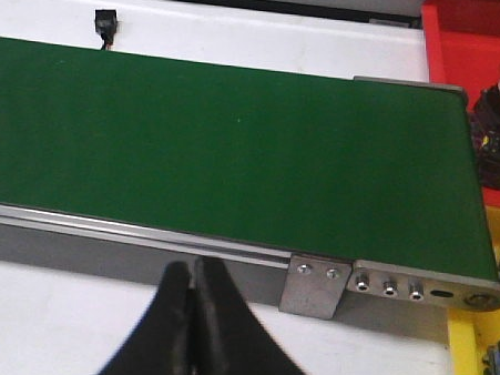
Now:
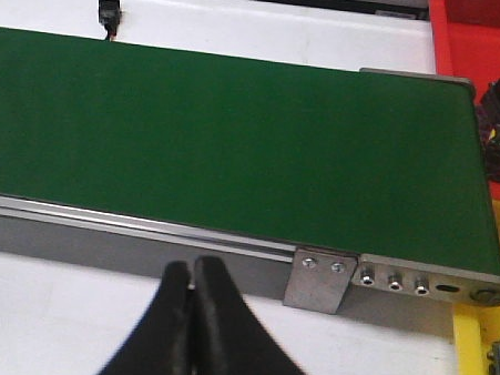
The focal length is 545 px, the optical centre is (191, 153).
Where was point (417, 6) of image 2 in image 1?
[410, 14]
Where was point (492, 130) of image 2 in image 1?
[485, 137]
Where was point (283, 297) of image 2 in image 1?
[279, 304]
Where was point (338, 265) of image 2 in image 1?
[333, 271]
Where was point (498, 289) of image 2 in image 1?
[491, 294]
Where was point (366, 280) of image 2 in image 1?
[361, 286]
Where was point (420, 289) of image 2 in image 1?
[415, 294]
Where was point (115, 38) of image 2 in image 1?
[111, 47]
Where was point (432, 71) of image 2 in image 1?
[425, 79]
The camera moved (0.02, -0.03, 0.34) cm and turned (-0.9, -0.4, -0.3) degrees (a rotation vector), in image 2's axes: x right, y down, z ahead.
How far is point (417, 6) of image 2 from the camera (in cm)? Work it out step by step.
Same point in image 1: (410, 14)
Lens distortion: small
Corrected for the turn = (410, 14) rotated by (0.9, 0.4, 0.3) degrees = (416, 6)
Parallax in x = 416 - 417 = -1 px, too small to triangulate
Estimated depth: about 53.1 cm
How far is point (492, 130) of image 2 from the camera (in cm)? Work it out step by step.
Same point in image 1: (485, 137)
Lens distortion: small
Corrected for the turn = (485, 137) rotated by (0.9, 0.4, 0.3) degrees = (490, 130)
Parallax in x = 490 - 492 = -2 px, too small to triangulate
Estimated depth: about 38.9 cm
